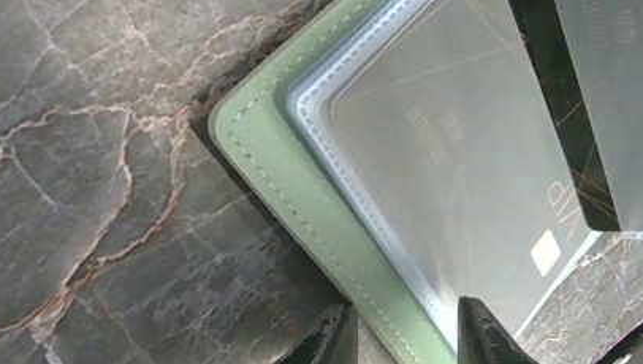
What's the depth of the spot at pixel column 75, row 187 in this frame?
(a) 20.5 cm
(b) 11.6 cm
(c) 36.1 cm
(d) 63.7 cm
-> (b) 11.6 cm
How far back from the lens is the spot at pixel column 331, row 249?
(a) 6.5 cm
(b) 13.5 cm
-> (b) 13.5 cm
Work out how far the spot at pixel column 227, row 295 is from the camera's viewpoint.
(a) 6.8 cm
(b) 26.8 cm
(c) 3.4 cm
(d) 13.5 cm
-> (d) 13.5 cm
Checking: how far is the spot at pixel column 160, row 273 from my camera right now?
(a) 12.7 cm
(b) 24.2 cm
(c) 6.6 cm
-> (a) 12.7 cm
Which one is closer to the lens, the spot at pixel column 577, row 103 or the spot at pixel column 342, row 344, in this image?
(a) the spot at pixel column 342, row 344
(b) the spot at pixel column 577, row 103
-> (a) the spot at pixel column 342, row 344
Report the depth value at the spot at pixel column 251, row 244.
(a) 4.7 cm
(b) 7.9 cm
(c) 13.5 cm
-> (c) 13.5 cm
